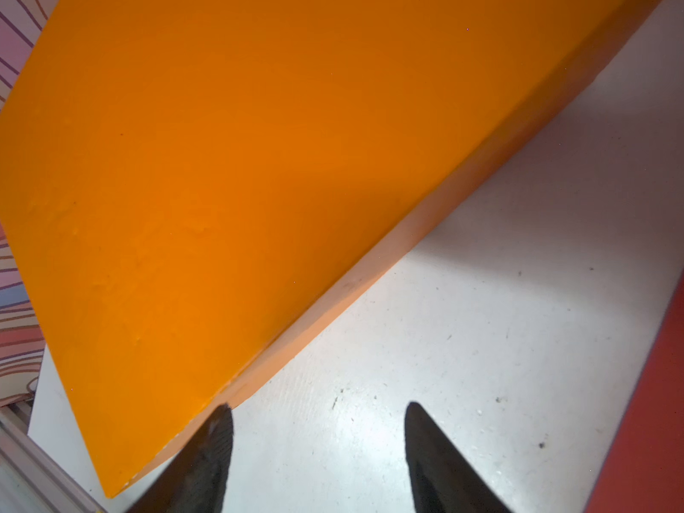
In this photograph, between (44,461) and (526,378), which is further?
(44,461)

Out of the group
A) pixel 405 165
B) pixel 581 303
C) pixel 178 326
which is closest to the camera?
pixel 405 165

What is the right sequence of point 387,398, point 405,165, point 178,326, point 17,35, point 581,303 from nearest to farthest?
point 405,165 < point 178,326 < point 581,303 < point 387,398 < point 17,35

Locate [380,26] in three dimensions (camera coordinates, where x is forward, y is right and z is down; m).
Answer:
(0.104, 0.013, -0.077)

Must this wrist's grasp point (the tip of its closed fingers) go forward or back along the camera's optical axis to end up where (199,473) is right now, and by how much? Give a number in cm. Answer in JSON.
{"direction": "back", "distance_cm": 2.7}

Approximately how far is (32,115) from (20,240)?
80mm

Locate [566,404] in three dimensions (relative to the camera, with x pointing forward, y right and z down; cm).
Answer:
(18.4, 13.5, 8.3)

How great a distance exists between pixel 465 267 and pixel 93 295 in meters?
0.229

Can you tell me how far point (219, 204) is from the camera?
0.406 ft

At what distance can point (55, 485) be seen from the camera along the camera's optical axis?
12.50 inches

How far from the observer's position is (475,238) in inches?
8.03

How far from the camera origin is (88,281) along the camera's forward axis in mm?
152

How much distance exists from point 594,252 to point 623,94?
0.090 m

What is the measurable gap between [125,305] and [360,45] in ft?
0.513

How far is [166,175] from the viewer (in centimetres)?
13.6

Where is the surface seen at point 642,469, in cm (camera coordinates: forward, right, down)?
(17.2, 16.5, 11.0)

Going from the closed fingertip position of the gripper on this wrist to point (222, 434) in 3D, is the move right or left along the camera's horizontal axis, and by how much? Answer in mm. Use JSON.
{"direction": "left", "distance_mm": 29}

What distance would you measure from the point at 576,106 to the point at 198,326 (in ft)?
0.823

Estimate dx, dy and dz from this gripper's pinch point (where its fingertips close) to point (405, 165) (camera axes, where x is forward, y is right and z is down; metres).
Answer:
(0.005, 0.027, -0.080)

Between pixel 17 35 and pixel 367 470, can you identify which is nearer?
pixel 367 470

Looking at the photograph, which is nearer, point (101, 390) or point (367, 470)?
point (101, 390)

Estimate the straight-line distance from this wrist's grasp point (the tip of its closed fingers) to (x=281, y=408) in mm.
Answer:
165

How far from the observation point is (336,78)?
10.9cm

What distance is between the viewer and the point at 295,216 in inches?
4.41

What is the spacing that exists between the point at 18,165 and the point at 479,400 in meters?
0.349

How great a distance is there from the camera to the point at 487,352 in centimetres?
19.8

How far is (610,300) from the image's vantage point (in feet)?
0.593
